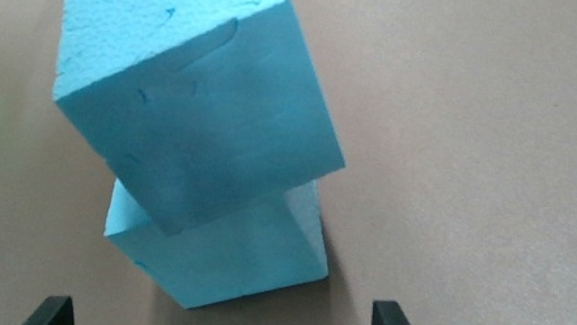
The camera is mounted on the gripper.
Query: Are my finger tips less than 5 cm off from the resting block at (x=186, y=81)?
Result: No.
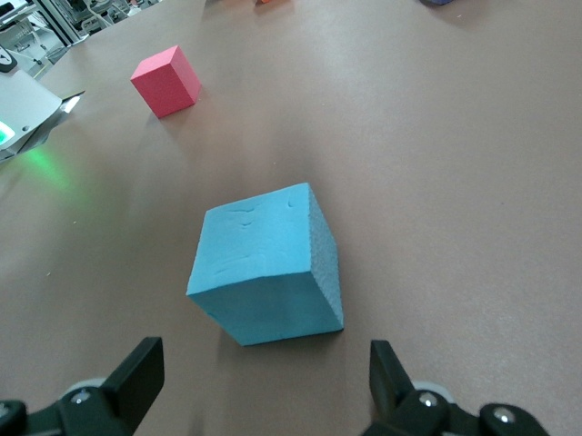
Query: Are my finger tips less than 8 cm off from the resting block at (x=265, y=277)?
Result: Yes.
